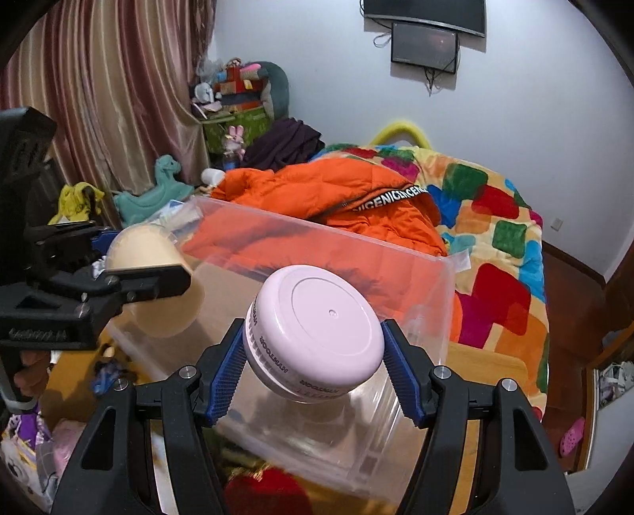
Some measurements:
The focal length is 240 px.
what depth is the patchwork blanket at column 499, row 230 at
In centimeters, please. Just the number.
48.5

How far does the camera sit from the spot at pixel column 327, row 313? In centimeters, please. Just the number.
9.6

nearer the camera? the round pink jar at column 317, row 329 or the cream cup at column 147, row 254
round pink jar

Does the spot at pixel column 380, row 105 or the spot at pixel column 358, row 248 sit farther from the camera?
spot at pixel column 380, row 105

